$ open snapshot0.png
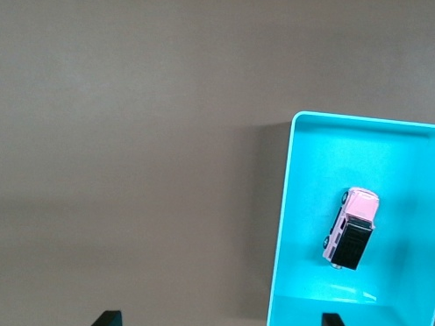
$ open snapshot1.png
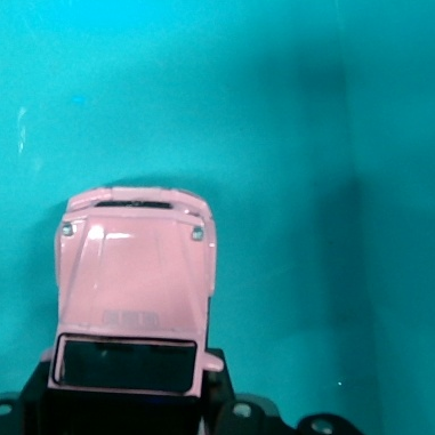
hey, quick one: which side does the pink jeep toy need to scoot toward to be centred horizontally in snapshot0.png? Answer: left
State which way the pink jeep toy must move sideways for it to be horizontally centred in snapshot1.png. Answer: right
